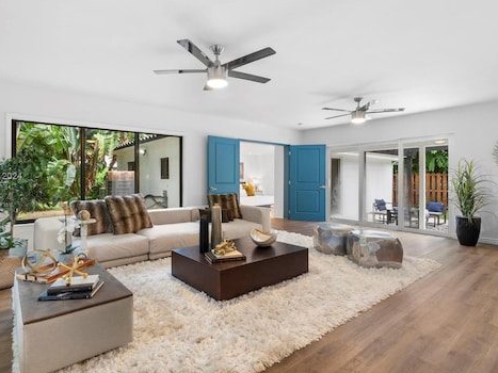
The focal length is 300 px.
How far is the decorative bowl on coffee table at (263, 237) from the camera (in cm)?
334.8
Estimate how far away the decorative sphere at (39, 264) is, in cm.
213.3
